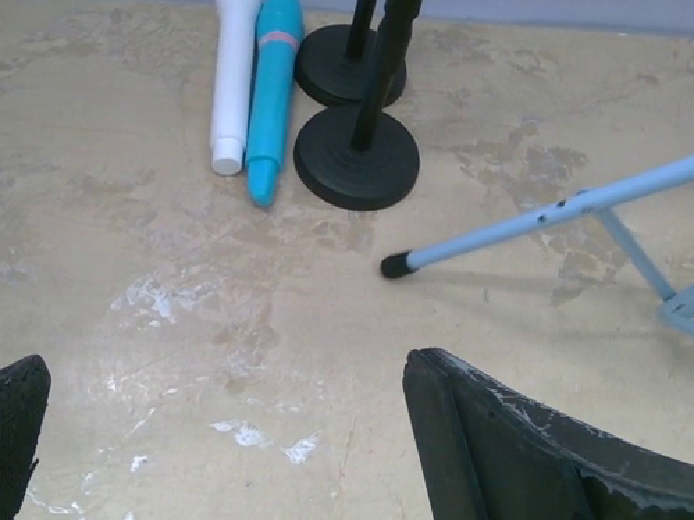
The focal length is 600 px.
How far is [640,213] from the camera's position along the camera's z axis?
0.561 m

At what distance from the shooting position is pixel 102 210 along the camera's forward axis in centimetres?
45.9

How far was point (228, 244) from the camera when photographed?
46.6cm

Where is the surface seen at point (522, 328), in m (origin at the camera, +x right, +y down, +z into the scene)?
(0.132, 0.053, 0.479)

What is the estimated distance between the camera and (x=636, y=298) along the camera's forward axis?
51.4 centimetres

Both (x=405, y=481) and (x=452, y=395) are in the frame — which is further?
(x=405, y=481)

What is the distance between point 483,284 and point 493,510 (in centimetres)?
39.3

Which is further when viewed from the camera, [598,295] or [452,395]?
[598,295]

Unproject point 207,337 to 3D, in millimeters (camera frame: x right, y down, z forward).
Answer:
(-101, 56, 424)

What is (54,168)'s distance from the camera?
47.1cm

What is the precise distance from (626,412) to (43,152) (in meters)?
0.499

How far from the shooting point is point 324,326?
1.466 feet

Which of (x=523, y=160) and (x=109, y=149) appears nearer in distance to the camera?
(x=109, y=149)

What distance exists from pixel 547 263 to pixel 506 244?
3.5 cm

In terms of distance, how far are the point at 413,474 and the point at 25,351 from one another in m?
0.279

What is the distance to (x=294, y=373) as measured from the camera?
1.389ft

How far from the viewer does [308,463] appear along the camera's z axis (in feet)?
1.292
